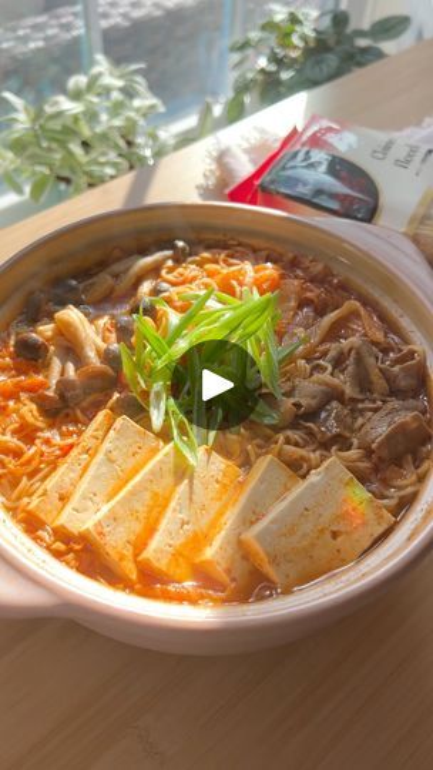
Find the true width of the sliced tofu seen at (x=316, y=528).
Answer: 1.6 inches
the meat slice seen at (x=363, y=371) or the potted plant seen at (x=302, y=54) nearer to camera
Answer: the meat slice
